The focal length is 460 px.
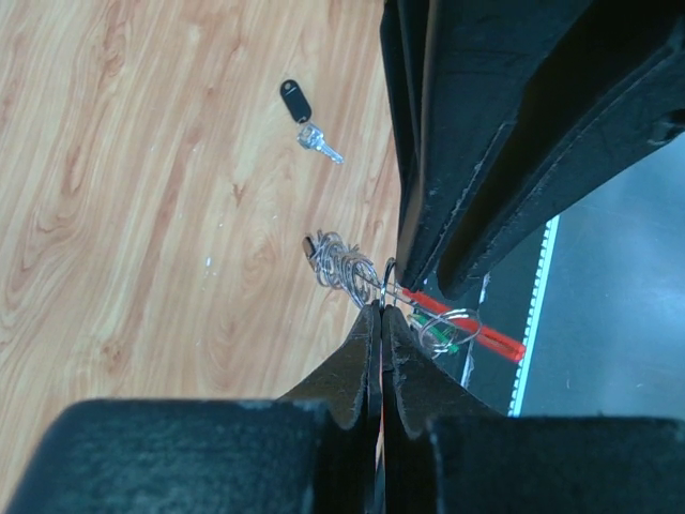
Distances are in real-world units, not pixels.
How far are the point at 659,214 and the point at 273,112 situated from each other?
1.443ft

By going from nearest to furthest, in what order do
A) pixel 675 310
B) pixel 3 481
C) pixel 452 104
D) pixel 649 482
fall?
pixel 649 482
pixel 452 104
pixel 3 481
pixel 675 310

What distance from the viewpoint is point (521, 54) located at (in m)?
0.066

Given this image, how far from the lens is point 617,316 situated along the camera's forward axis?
473 mm

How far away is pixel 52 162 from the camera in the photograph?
48.0 centimetres

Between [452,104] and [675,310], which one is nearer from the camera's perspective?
[452,104]

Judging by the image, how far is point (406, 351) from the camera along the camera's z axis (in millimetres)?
106

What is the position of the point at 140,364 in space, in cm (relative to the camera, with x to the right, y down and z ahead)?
(-19.1, 10.3, 45.9)

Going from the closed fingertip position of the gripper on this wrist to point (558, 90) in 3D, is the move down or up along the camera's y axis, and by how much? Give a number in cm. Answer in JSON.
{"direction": "up", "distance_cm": 5.0}

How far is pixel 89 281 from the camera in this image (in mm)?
467

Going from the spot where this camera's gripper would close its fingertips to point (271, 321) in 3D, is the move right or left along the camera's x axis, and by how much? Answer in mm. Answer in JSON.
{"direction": "left", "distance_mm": 82}

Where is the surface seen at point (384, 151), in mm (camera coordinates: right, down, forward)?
(46, -112, 491)

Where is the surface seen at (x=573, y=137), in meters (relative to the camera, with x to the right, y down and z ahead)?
(0.042, -0.022, 0.080)

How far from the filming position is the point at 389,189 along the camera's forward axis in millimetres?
487

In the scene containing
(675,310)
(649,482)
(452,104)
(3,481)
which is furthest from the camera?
(675,310)

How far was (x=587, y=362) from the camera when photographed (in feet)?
1.530

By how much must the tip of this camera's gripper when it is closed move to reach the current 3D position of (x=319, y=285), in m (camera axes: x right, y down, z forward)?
(-0.035, 0.010, 0.323)

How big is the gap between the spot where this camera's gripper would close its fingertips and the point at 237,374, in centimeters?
34.5

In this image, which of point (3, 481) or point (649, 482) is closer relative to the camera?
point (649, 482)

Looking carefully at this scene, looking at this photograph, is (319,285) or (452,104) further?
(319,285)

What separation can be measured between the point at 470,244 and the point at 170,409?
0.315ft

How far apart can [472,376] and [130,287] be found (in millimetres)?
350

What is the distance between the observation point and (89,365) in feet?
1.501

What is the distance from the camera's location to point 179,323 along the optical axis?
464 mm

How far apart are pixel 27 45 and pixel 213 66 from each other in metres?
0.182

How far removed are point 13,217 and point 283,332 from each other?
0.280 metres

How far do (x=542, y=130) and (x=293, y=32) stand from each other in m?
0.477
